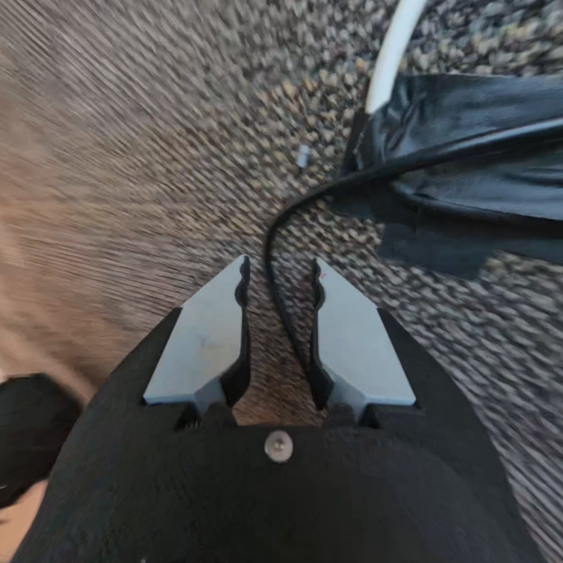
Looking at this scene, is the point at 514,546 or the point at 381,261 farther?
the point at 381,261

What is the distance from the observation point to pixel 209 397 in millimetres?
64

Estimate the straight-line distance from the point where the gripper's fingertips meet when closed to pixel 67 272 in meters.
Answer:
0.41

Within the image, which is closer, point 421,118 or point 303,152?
point 421,118

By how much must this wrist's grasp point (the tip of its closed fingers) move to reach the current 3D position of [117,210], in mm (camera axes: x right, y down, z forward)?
(-170, -59, 93)

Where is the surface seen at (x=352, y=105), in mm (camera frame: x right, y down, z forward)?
(35, -87, 117)

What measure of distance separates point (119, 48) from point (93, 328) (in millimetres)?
420

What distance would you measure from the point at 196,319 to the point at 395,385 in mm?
69

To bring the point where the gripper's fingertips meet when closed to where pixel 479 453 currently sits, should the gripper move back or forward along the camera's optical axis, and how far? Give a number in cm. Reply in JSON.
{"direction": "back", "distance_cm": 10.0}

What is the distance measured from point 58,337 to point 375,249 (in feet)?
2.40

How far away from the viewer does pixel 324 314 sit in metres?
0.09

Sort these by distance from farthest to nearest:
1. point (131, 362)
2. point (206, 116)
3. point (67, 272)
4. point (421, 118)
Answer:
1. point (67, 272)
2. point (206, 116)
3. point (421, 118)
4. point (131, 362)

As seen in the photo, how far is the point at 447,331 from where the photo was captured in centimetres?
13.3

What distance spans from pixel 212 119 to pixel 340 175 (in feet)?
0.31

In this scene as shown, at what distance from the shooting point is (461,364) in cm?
13.6

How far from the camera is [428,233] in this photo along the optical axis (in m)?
0.12

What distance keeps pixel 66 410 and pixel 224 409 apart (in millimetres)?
913

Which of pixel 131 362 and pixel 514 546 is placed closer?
pixel 514 546

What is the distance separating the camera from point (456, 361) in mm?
137

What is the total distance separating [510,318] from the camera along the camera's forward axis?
0.383 ft

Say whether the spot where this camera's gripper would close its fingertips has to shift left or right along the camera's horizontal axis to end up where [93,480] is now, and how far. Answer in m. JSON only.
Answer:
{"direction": "left", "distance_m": 0.038}

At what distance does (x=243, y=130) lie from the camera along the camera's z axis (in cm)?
14.9

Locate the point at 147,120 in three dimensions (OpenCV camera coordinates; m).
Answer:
(-0.103, -0.124, 0.182)

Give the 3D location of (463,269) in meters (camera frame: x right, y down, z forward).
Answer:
(0.091, -0.006, 0.119)

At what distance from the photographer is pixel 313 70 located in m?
0.12

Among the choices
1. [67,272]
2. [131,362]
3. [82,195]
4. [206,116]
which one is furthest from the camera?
[67,272]

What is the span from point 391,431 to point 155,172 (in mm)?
233
